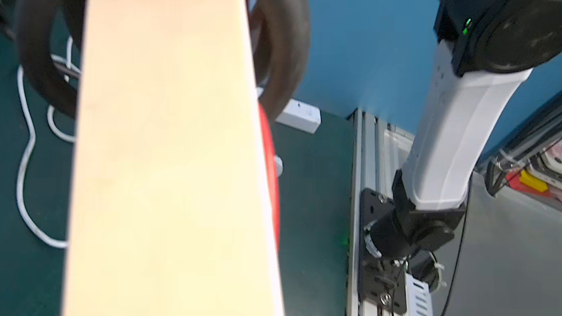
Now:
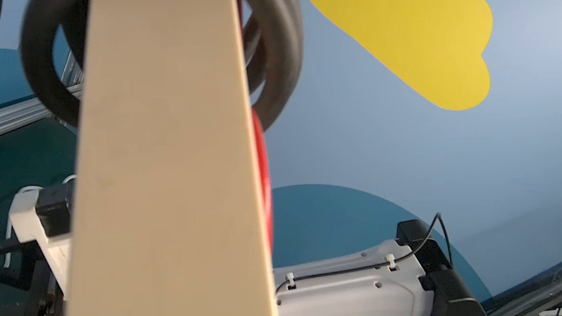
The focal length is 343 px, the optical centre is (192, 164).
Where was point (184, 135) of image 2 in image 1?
moved
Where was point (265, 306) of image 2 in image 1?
moved
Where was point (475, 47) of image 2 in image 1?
out of view
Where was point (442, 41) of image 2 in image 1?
out of view
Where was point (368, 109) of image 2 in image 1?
out of view
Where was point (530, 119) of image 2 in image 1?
out of view
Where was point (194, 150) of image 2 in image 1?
moved
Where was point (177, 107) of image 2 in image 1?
moved
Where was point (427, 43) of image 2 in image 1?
out of view
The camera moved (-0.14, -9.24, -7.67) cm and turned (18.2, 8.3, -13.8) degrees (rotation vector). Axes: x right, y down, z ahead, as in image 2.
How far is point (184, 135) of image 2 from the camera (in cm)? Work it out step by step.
In image 1: it moved, so can't triangulate
Depth ≈ 5.2 cm
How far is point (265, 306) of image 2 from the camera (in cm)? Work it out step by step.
In image 1: it moved, so can't triangulate
Depth ≈ 4.7 cm
